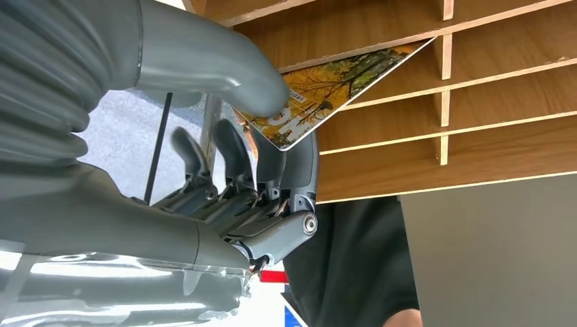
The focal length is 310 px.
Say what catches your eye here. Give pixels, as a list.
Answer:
- card [326,96]

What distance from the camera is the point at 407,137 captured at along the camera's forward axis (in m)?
0.164

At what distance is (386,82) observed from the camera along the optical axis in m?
0.151

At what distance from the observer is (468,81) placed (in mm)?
138

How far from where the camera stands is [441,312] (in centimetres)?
21.3

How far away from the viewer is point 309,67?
13.8cm

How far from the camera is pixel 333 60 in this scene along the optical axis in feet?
0.442
